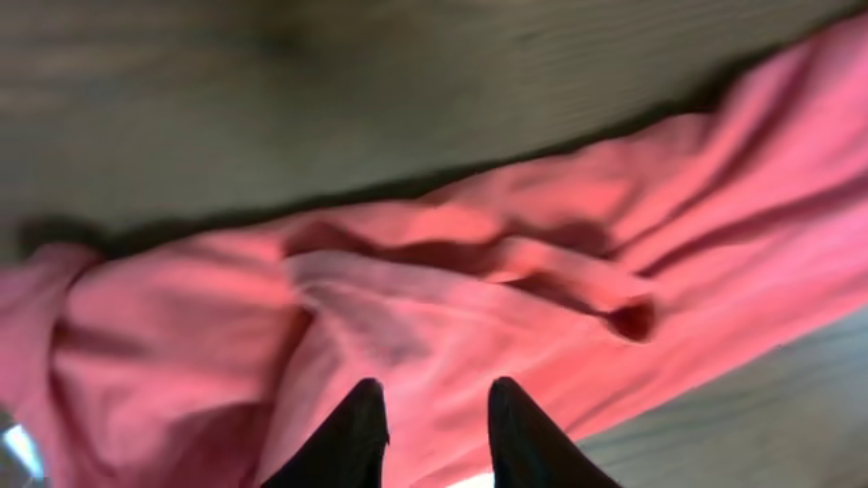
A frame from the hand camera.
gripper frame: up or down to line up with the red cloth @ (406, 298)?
Move down.
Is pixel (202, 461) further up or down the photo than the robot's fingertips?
Pixel (202, 461) is further down in the photo.
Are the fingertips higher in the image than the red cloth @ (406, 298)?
No.
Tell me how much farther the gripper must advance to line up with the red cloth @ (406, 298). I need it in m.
Roughly 0.104 metres ahead of the tips.
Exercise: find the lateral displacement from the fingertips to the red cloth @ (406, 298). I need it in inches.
Around 0.6 inches left.
